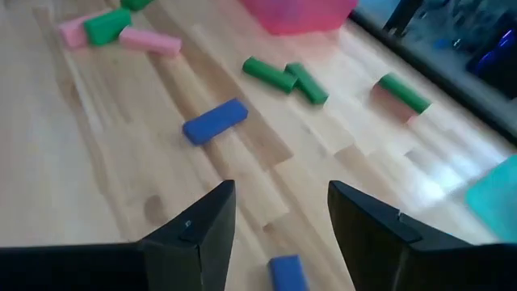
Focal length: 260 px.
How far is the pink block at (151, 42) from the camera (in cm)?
32.7
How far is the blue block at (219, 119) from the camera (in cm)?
29.6
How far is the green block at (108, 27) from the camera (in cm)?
33.7
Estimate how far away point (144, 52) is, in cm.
35.0
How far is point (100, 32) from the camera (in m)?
0.332
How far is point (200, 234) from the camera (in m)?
0.063
